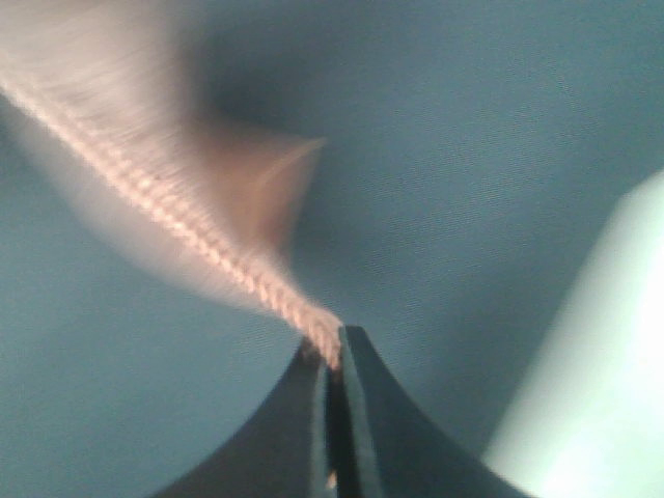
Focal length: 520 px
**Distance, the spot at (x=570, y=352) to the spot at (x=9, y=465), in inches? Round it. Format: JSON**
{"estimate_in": 15}

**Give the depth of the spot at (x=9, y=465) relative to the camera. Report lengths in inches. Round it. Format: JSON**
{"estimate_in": 13}

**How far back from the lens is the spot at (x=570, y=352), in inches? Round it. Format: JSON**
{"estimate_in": 15}

